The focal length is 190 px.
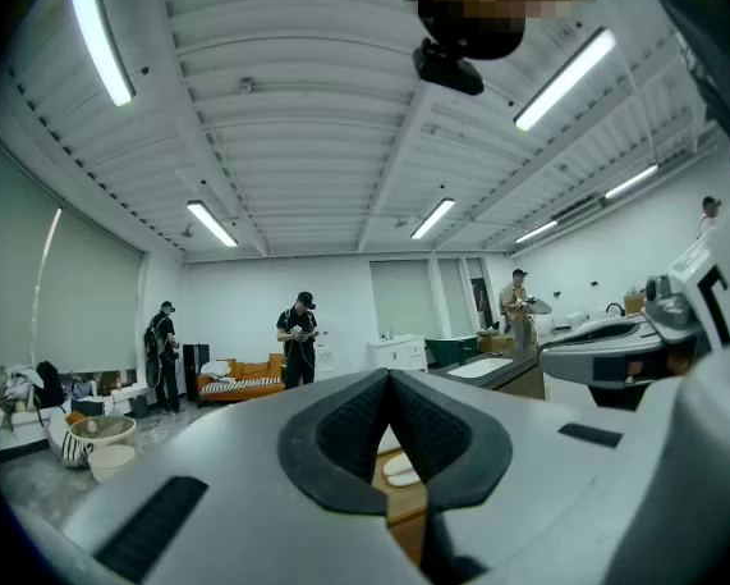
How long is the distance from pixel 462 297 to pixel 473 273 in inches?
35.04

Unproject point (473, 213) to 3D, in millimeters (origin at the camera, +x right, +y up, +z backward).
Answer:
(1927, 1411, -2957)

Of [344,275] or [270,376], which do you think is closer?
[270,376]

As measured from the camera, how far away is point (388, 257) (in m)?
4.25

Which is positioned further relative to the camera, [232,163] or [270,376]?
[270,376]

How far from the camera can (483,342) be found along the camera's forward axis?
149.32 inches

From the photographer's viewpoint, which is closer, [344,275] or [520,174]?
[520,174]

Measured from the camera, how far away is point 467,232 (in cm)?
387.1

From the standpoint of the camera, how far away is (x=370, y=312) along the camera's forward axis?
153.50 inches

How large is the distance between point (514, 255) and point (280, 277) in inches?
242.67

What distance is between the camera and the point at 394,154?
163.8cm

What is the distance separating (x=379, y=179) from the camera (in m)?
2.15

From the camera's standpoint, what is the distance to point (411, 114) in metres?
1.20

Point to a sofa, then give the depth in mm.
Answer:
(239, 378), 3026 mm

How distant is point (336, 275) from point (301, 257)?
0.82 m

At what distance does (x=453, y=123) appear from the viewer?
133.2 cm

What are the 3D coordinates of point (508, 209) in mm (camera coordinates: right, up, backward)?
(2737, 1584, -2932)

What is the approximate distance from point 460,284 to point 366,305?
259.1cm
